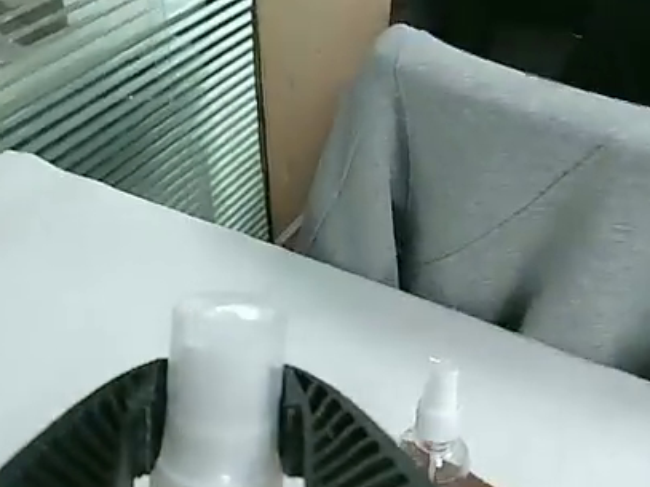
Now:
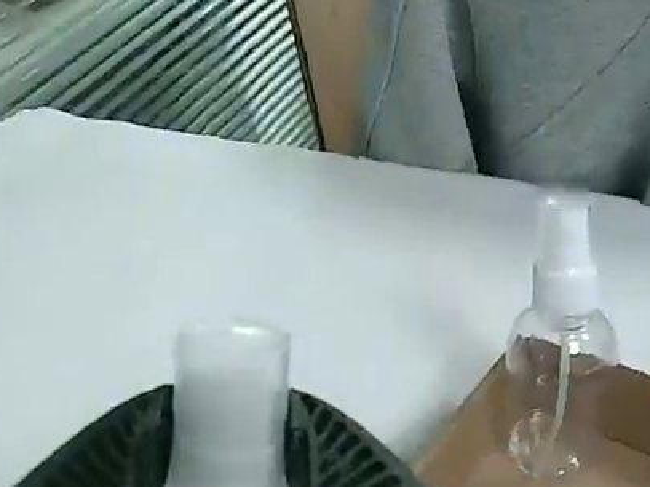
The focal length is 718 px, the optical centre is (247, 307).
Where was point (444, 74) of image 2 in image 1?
[383, 200]
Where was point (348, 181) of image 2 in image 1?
[291, 267]
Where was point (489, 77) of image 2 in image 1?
[416, 209]
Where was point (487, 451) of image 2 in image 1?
out of view
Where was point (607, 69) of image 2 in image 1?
[505, 225]
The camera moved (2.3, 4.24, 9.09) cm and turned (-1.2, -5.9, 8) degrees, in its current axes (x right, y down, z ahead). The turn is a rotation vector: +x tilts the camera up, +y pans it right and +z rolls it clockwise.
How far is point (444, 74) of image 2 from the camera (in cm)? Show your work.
In image 1: (383, 200)
Lens distortion: small
Without the rotation = (383, 200) rotated by (1.2, 5.9, -8) degrees = (444, 158)
Disparity in y = 158 - 74 = 84 px
Pixels from centre = 158 - 307 = -149 px
Depth = (focal length * move down - pixels from centre * move ahead) / disparity = (718 * 4.24 - (-149) * 9.09) / 84 = (3044.32 - (-1354.41)) / 84 = 4398.73 / 84 = 52.4 cm
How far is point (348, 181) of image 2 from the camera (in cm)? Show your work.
In image 1: (291, 267)
Lens distortion: small
Without the rotation = (291, 267) rotated by (1.2, 5.9, -8) degrees = (359, 240)
Disparity in y = 240 - 181 = 59 px
Pixels from centre = 240 - 307 = -67 px
Depth = (focal length * move down - pixels from centre * move ahead) / disparity = (718 * 4.24 - (-67) * 9.09) / 59 = (3044.32 - (-609.03)) / 59 = 3653.35 / 59 = 61.9 cm
